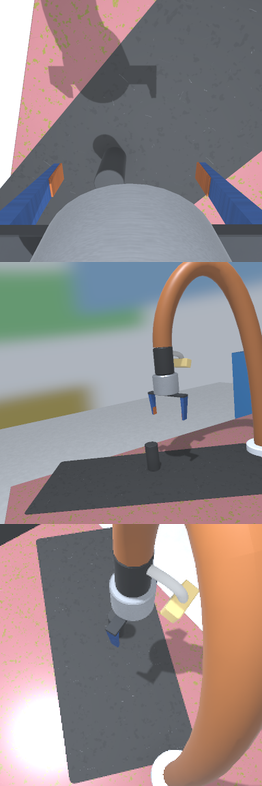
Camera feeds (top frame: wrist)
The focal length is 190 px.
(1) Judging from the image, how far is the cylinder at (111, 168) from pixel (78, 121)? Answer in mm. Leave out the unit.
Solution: 94
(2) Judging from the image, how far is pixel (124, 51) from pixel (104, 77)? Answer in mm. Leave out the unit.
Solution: 41
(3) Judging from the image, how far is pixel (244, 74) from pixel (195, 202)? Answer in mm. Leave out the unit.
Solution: 203
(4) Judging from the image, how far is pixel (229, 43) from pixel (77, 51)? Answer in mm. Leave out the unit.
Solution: 193
